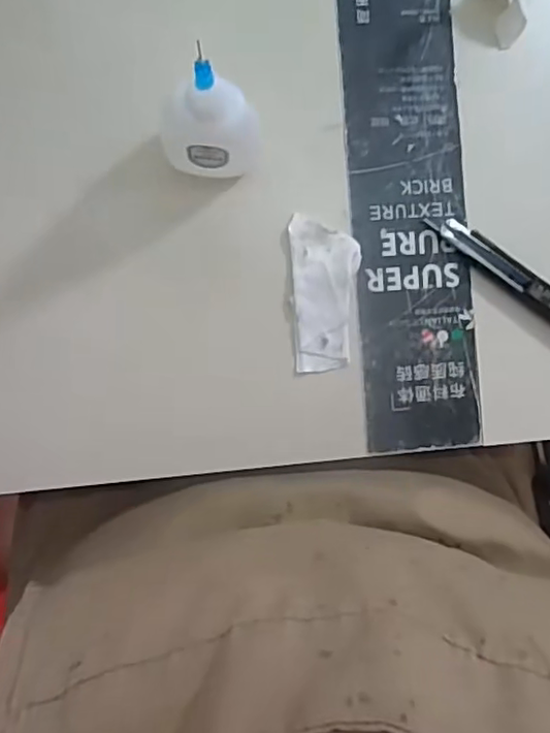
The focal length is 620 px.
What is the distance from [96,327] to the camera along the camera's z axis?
1.059 ft

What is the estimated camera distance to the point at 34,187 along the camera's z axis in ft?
0.965

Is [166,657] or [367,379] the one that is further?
[367,379]

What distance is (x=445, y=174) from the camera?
30.5cm

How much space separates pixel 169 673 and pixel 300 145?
9.18 inches

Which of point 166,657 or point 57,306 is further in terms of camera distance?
point 57,306

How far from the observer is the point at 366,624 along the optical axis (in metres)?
0.185

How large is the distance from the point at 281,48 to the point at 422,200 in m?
0.104

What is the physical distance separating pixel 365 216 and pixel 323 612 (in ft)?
0.621

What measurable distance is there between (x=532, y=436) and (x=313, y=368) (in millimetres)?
120

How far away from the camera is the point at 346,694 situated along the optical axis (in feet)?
0.532

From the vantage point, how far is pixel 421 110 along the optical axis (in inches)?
11.87

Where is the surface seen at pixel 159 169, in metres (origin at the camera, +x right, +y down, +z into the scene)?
(-0.058, -0.099, 0.302)

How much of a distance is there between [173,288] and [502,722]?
0.234m

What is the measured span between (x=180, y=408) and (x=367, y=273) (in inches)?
4.95

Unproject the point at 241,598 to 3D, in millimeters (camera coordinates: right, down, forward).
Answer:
(-11, 74, 206)

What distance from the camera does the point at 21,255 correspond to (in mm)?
300

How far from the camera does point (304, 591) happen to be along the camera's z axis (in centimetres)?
20.3

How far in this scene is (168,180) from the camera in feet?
0.996

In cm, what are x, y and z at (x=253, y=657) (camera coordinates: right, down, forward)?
(-0.6, 8.1, 18.2)
